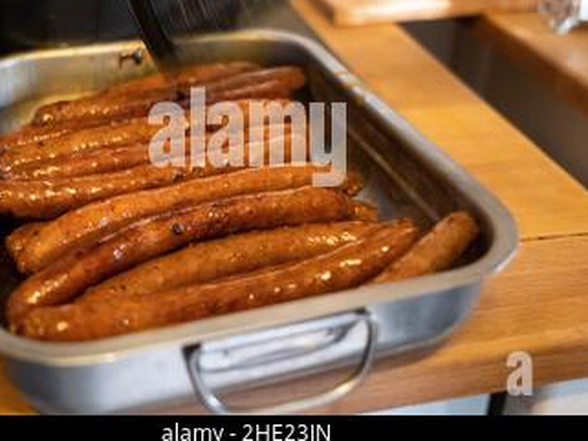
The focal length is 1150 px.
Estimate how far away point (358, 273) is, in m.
0.63
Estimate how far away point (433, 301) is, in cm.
59.1
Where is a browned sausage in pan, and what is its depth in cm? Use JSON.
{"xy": [218, 291], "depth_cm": 60.0}
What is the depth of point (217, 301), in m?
0.60
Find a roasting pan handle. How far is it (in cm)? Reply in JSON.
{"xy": [295, 403], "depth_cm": 57.8}
